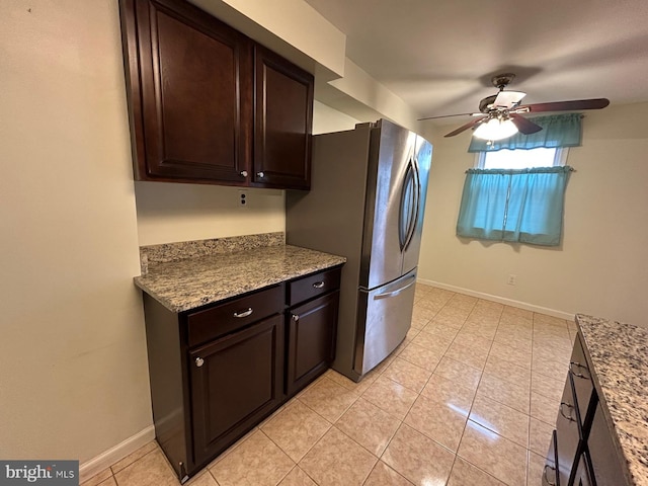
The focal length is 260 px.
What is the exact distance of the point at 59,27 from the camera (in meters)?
0.94

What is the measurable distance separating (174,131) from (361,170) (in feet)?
3.44

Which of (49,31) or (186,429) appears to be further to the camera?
(186,429)

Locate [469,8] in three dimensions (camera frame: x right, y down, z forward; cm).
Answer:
(82, -132, 147)

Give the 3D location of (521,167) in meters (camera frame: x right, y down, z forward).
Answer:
(2.42, -0.92, 3.20)

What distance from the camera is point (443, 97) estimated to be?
2.77 meters

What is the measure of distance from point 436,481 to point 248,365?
1089mm

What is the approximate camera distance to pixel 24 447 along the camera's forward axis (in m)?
1.05

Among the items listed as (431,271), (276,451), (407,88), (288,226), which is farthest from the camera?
(431,271)

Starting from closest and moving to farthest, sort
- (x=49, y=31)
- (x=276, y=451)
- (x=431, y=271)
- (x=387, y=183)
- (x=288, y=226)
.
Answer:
(x=49, y=31), (x=276, y=451), (x=387, y=183), (x=288, y=226), (x=431, y=271)

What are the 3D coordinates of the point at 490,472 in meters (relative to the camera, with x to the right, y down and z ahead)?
(0.85, 1.17, 1.33)

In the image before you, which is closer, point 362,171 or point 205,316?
point 205,316

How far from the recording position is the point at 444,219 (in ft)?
12.8

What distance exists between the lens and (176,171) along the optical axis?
122 cm

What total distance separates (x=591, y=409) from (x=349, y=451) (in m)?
1.11

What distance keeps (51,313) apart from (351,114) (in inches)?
104

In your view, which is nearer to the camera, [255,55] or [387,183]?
[255,55]

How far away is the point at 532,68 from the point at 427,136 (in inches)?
68.3

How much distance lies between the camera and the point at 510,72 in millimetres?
2152

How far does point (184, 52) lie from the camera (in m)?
1.17

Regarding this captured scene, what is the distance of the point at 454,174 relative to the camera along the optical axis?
373cm

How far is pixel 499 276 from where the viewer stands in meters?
3.51

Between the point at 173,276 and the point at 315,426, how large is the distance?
1.18 m
